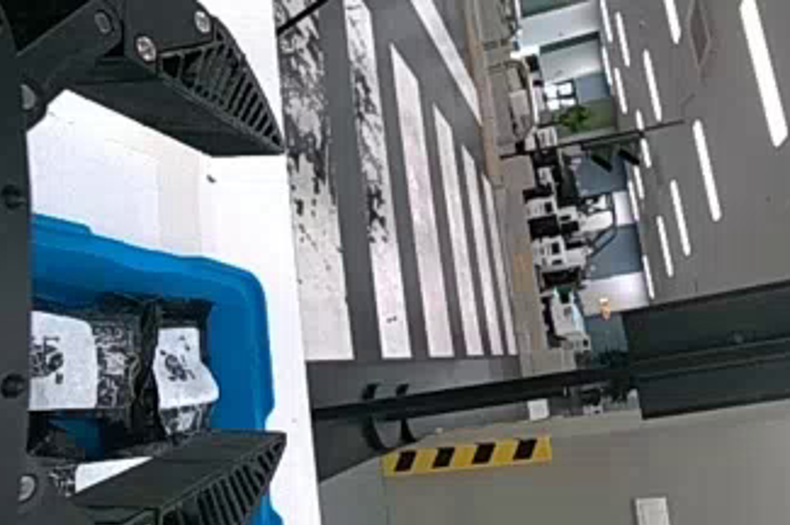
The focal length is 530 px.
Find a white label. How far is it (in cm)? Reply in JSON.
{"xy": [64, 370], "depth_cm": 30.3}
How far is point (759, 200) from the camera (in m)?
4.48
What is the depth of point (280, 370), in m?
0.58
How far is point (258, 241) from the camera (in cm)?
58.5
